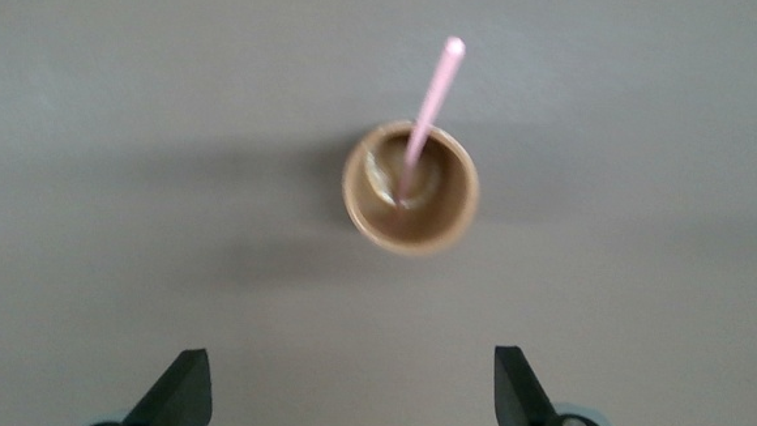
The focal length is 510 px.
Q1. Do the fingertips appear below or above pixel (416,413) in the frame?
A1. above

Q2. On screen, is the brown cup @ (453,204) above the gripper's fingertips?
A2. yes

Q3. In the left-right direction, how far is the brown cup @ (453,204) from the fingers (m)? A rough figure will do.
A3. right: 0.06 m

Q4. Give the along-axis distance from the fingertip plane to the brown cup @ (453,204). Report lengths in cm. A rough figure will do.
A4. 19 cm

